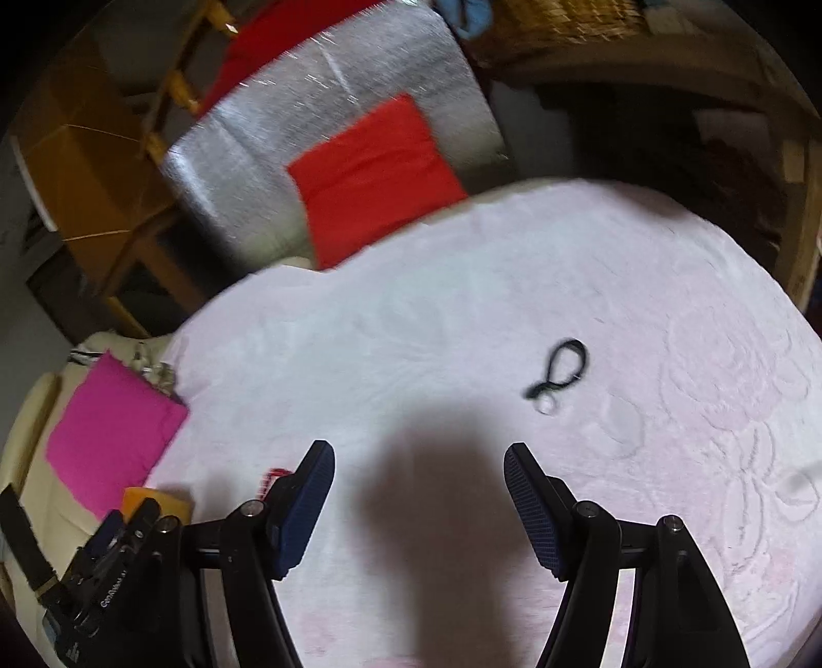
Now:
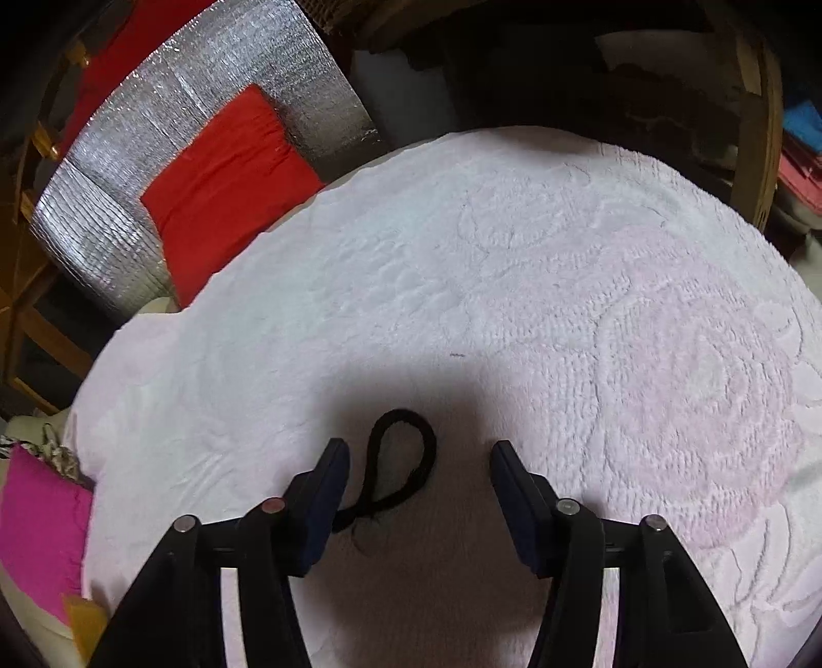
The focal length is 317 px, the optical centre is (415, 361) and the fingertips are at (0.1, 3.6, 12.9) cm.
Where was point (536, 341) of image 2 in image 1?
[640, 321]
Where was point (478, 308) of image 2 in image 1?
[610, 300]
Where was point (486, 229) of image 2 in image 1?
[613, 258]
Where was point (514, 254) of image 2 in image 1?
[629, 275]
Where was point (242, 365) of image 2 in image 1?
[438, 311]
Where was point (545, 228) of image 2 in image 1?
[646, 264]
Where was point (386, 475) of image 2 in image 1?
[557, 372]
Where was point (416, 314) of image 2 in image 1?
[575, 298]
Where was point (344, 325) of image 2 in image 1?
[527, 297]
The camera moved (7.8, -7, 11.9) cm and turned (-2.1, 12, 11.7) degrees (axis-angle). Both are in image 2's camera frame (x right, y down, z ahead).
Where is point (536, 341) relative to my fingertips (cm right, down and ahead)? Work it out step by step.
In image 1: (640, 321)
Lens distortion: too large to triangulate
Depth ≈ 14.0 cm
Right of the camera ≈ 5.6 cm
Down from the camera ≈ -0.9 cm
Offset = (right, down, depth) - fingertips = (5.6, -0.9, 14.0) - (0.1, 3.6, 12.9) = (5.5, -4.5, 1.1) cm
Between the fingers? no
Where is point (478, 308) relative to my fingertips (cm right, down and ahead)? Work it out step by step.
In image 1: (610, 300)
Lens distortion: too large to triangulate
Depth ≈ 16.3 cm
Right of the camera = (x - centre x) · depth / focal length = (478 - 415) · 16.3 / 317 = 3.2 cm
Down from the camera = (y - centre y) · depth / focal length = (308 - 361) · 16.3 / 317 = -2.7 cm
Offset = (right, down, depth) - fingertips = (3.2, -2.7, 16.3) - (0.1, 3.6, 12.9) = (3.1, -6.3, 3.4) cm
Between the fingers? no
